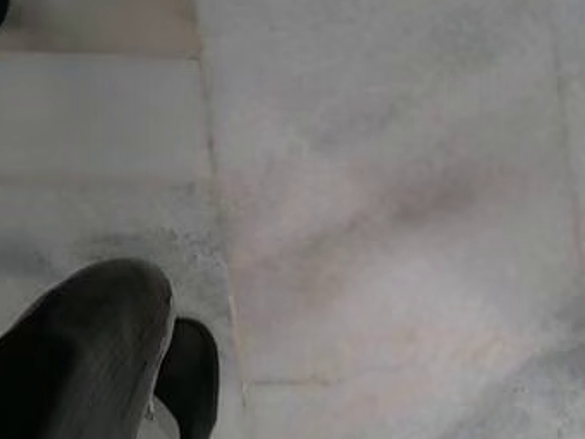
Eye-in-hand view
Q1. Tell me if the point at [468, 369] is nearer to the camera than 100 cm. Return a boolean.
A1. true

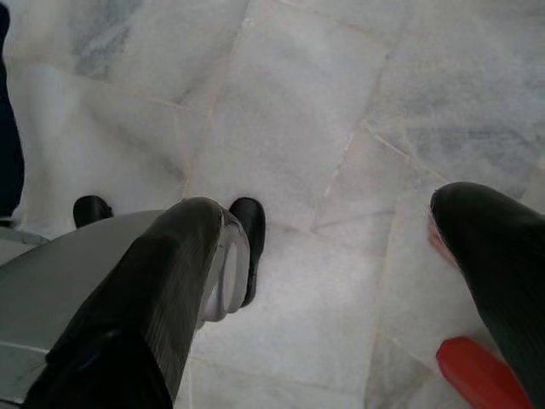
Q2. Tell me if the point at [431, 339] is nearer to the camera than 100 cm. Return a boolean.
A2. true

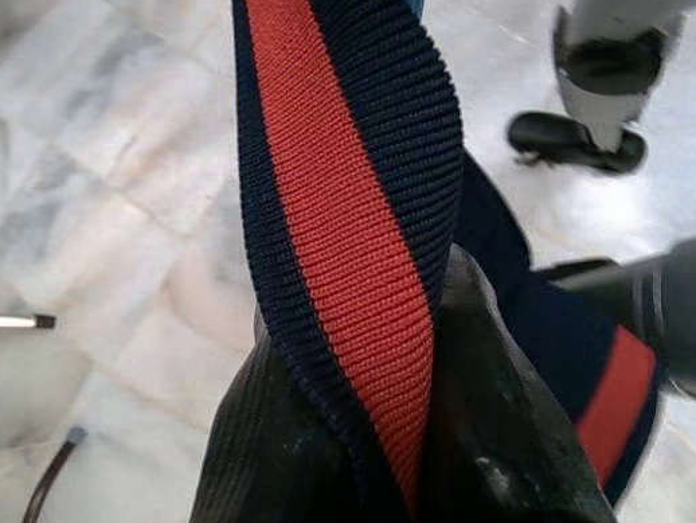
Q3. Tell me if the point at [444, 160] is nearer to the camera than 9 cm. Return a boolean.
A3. true

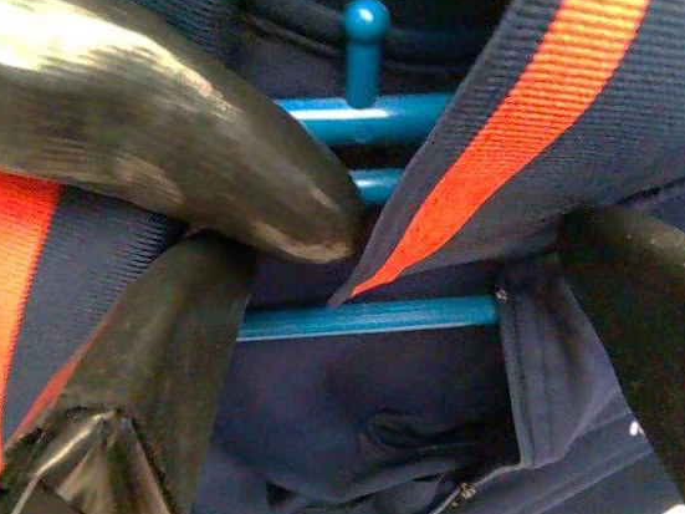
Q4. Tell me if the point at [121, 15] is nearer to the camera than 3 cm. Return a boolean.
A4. false

